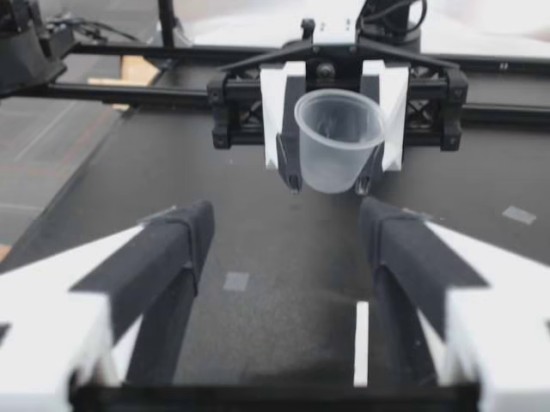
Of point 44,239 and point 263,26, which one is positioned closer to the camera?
point 44,239

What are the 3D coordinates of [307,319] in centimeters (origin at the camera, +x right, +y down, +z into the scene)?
(2.7, 8.2, 42.5)

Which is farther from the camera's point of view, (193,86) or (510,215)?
(193,86)

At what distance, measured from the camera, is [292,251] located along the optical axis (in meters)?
0.493

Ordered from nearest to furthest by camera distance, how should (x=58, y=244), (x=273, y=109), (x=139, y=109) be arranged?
(x=273, y=109), (x=58, y=244), (x=139, y=109)

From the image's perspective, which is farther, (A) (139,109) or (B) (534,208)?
(A) (139,109)

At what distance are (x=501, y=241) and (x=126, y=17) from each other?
307.2 cm

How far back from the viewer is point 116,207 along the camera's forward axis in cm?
55.4

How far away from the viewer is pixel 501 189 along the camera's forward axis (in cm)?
57.6

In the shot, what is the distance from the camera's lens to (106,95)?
2.490 feet

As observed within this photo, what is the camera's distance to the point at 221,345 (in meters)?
0.405

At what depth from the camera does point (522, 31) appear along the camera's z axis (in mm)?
1006

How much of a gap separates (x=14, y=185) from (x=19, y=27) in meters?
1.207

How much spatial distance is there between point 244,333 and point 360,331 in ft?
0.287

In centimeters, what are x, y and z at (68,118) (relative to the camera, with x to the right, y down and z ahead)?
(-83.0, -39.1, 222.7)

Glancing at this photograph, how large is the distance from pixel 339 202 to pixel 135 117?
323 millimetres

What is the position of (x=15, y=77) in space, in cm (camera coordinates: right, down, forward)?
(-35.6, -18.9, 75.6)

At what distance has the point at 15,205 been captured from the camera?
1724 millimetres

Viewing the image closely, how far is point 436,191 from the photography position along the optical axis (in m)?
0.574

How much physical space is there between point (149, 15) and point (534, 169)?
2.979m

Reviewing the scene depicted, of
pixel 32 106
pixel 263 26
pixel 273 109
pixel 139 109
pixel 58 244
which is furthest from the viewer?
pixel 32 106

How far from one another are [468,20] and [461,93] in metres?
0.816

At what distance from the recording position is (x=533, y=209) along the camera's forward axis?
1.792 feet
